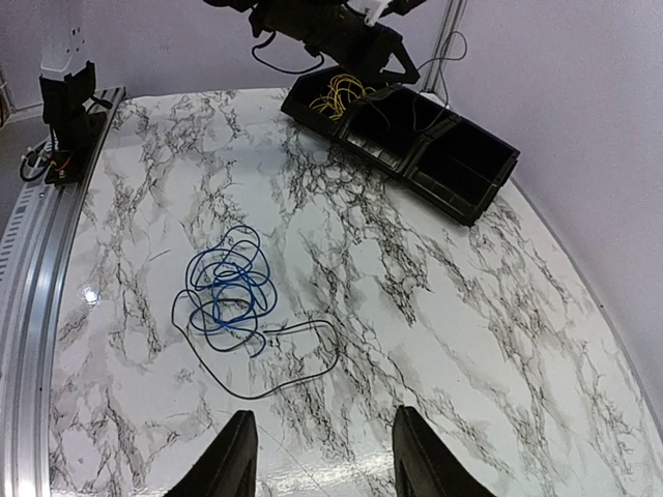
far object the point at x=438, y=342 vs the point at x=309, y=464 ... The point at x=438, y=342
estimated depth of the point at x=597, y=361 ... 14.3 inches
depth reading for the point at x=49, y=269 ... 13.6 inches
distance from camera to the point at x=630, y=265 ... 15.4 inches
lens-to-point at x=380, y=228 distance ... 18.1 inches
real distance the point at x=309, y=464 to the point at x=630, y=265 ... 19.9 inches
